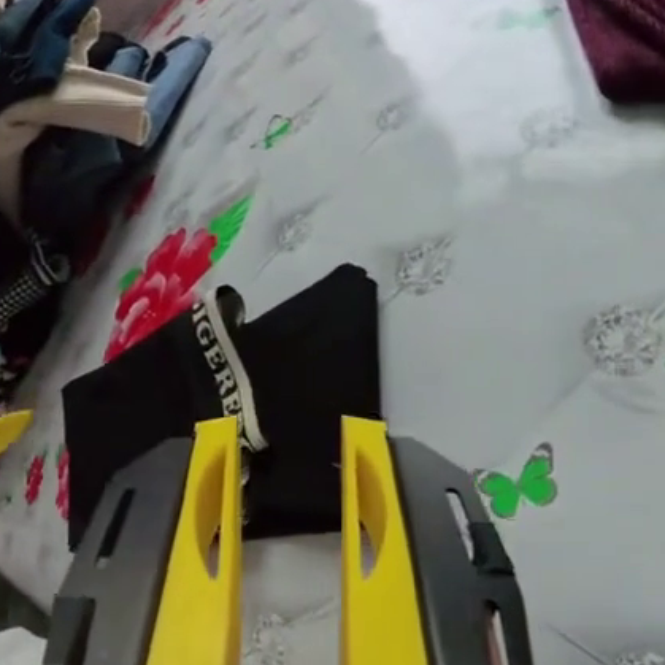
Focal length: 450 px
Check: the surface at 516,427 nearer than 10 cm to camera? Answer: Nope
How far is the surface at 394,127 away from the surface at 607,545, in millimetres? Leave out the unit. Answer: 343
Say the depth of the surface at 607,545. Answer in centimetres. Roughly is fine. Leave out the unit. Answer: 17
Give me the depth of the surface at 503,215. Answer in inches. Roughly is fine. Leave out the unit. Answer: 11
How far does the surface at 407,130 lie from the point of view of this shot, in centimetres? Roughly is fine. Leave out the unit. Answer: 36
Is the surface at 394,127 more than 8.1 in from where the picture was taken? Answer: Yep
